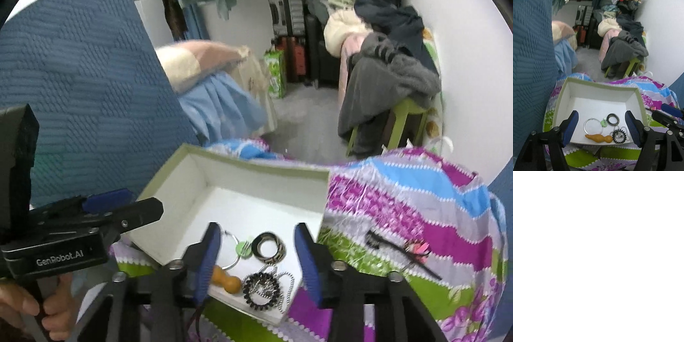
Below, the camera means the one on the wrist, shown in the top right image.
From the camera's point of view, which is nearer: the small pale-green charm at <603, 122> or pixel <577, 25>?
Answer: the small pale-green charm at <603, 122>
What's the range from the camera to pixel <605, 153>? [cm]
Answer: 20.6 cm
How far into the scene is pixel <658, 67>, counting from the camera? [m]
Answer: 0.689 m
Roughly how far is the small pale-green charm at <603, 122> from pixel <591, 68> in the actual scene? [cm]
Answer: 97.2 cm
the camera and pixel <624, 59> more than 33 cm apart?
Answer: yes
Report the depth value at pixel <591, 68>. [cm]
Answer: 116.6 cm
